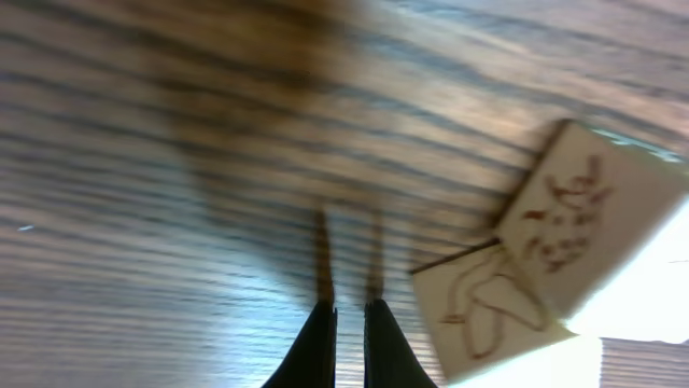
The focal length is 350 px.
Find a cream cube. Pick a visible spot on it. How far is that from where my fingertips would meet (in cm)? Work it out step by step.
Where the fingertips would meet: pixel (342, 318), depth ~ 9.5 cm
Cream cube: pixel (594, 225), depth ~ 6.3 cm
Forward = object depth - fingertip depth = 6.3 - 9.5 = -3.2 cm
Right of the fingertips ~ 4.6 cm
Down from the fingertips ~ -2.8 cm
Straight-line distance = sqrt(forward**2 + right**2 + down**2) = sqrt((-3.2)**2 + 4.6**2 + (-2.8)**2) = 6.3 cm
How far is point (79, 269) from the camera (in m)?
0.08
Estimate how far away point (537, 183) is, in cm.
7.7
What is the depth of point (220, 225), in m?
0.08
